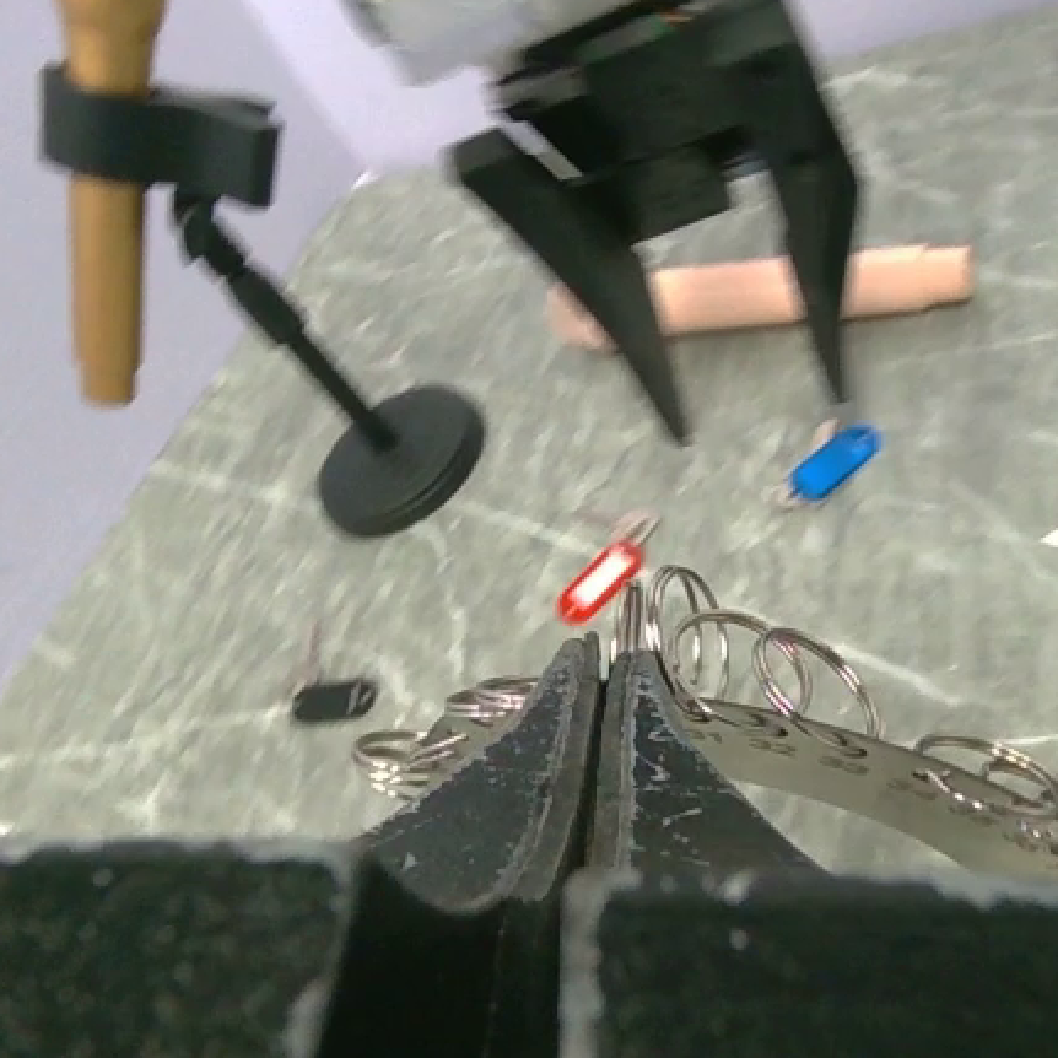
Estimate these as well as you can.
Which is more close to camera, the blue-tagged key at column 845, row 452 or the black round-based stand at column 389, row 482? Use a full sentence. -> In the depth comparison of the blue-tagged key at column 845, row 452 and the black round-based stand at column 389, row 482, the closer one is the blue-tagged key.
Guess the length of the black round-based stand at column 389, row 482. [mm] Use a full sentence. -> The actual length of the black round-based stand at column 389, row 482 is close to 106 mm.
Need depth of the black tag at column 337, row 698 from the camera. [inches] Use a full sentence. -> From the lens, the black tag at column 337, row 698 is about 20.9 in away.
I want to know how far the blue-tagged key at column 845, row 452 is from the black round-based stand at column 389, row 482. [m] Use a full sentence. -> Going straight from the blue-tagged key at column 845, row 452 to the black round-based stand at column 389, row 482 covers 0.269 m.
